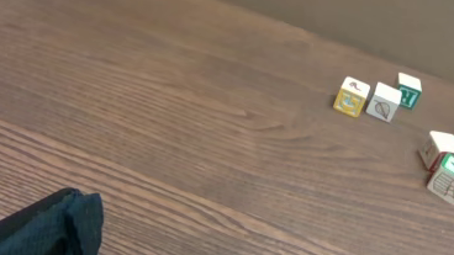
Depth to the white cube at <384, 102>, please.
[A] 0.459 m [B] 0.655 m [C] 0.321 m
A
Is the white cube at <384, 102> leftward or rightward of the gripper?
[A] left [B] right
B
State whether the yellow cube at <353, 94> appears left or right of the gripper.
[A] right [B] left
A
